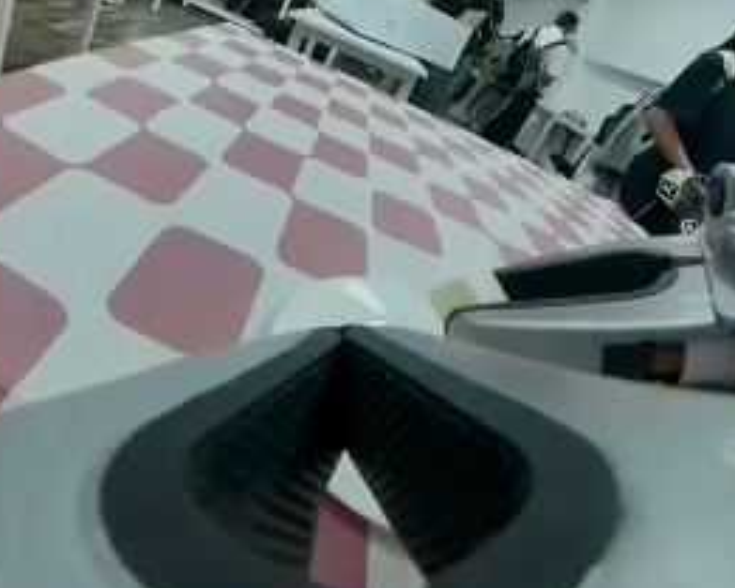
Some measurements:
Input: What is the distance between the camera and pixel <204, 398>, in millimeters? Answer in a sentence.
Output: The camera is 81 mm from pixel <204, 398>.
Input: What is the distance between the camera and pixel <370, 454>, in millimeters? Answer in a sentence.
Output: The camera is 116 mm from pixel <370, 454>.
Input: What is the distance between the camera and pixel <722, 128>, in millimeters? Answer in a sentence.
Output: The camera is 999 mm from pixel <722, 128>.
